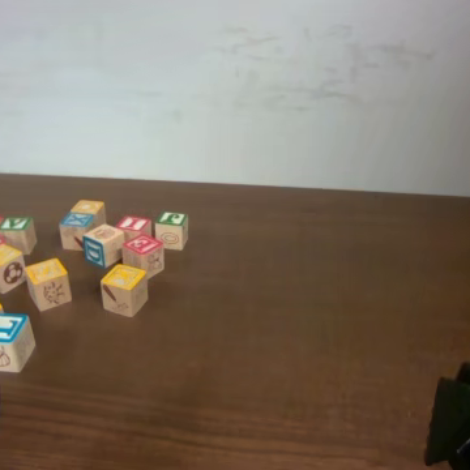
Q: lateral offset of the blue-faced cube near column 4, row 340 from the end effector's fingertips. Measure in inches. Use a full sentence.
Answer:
I need to move sideways to line up with the blue-faced cube near column 4, row 340, and the move is 5.3 in to the left.
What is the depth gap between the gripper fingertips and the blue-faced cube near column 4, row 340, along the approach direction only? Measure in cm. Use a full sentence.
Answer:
To be level with the blue-faced cube near column 4, row 340, the gripper must still advance 16.8 cm.
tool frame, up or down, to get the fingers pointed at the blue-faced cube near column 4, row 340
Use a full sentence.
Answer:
To aim directly at the blue-faced cube near column 4, row 340, the end effector must shift, in its own frame, down.
